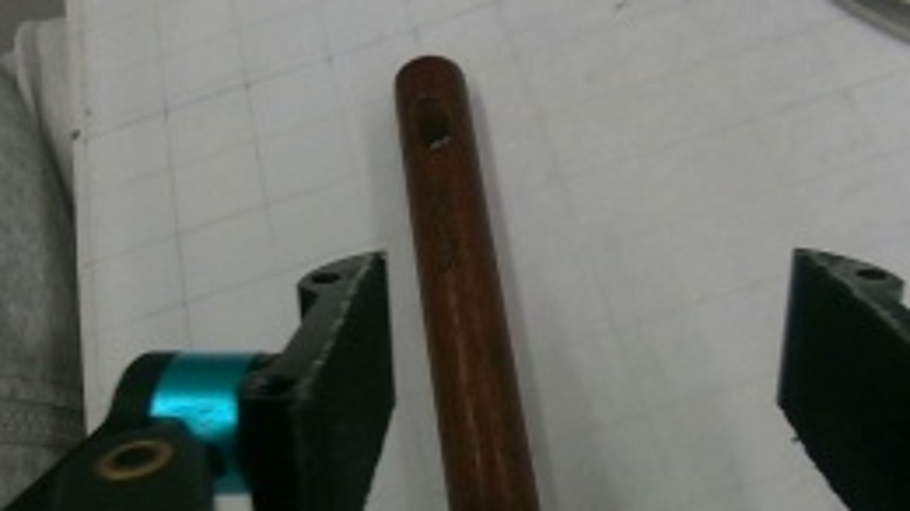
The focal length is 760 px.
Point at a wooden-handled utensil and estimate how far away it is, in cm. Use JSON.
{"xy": [467, 369], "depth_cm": 15.2}
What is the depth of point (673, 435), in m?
0.157
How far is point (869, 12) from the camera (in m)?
0.184
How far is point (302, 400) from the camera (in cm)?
7.1
